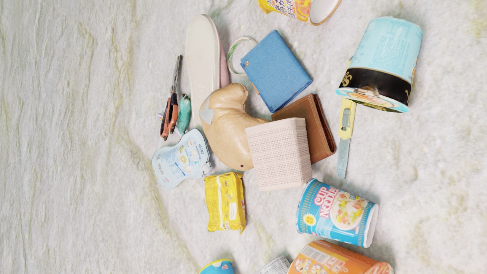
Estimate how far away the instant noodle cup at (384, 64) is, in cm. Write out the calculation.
Edge pixels: (390, 16), (370, 107)
Physical size ≈ 14.0 cm
Size in pixels = √((390 - 370)² + (107 - 16)²) = 93 px
Focal length ≈ 350 px
Depth = focal length · physical size / size in pixels = 350 · 14.0 / 93 = 52.7 cm
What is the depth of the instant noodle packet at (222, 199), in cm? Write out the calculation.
Edge pixels: (235, 172), (240, 233)
Physical size ≈ 13.1 cm
Size in pixels = √((240 - 235)² + (233 - 172)²) = 61 px
Depth = focal length · physical size / size in pixels = 350 · 13.1 / 61 = 75.2 cm
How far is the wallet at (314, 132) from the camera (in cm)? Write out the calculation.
Edge pixels: (292, 103), (320, 160)
Physical size ≈ 11.8 cm
Size in pixels = √((320 - 292)² + (160 - 103)²) = 64 px
Depth = focal length · physical size / size in pixels = 350 · 11.8 / 64 = 64.5 cm
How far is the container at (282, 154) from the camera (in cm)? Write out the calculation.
Edge pixels: (274, 121), (287, 188)
Physical size ≈ 11.8 cm
Size in pixels = √((287 - 274)² + (188 - 121)²) = 68 px
Depth = focal length · physical size / size in pixels = 350 · 11.8 / 68 = 60.7 cm
